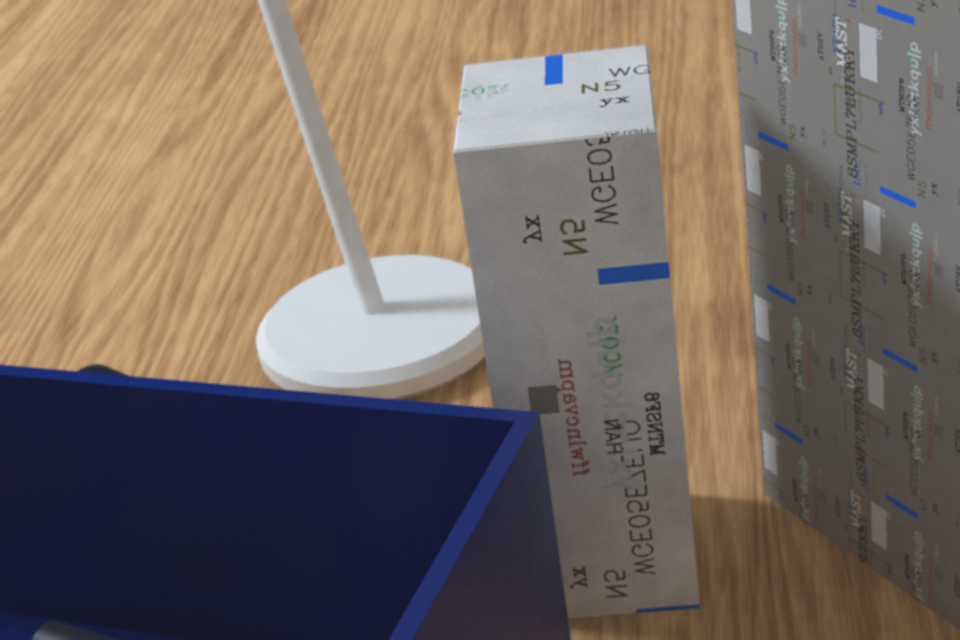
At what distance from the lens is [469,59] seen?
1.153m

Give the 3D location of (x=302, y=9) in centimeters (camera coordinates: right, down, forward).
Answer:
(-13.1, -22.9, 128.2)

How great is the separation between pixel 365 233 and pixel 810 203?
0.394 m

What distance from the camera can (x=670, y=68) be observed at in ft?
3.589

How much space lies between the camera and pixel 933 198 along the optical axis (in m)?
0.544

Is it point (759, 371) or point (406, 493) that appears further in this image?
point (759, 371)

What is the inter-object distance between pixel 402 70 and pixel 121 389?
1.900ft

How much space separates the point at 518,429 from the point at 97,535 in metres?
0.193

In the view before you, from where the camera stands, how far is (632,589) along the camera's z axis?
0.644 m

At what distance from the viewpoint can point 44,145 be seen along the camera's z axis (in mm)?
1123

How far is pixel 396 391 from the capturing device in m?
0.793

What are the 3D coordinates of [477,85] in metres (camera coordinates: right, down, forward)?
(-0.001, -0.081, 0.599)

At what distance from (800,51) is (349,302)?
1.095 ft

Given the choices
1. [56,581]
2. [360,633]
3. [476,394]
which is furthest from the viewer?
[476,394]

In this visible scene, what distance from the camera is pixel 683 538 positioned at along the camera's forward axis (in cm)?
63.1

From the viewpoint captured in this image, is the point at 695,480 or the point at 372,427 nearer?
the point at 372,427

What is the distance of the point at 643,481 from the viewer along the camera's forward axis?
0.619 m
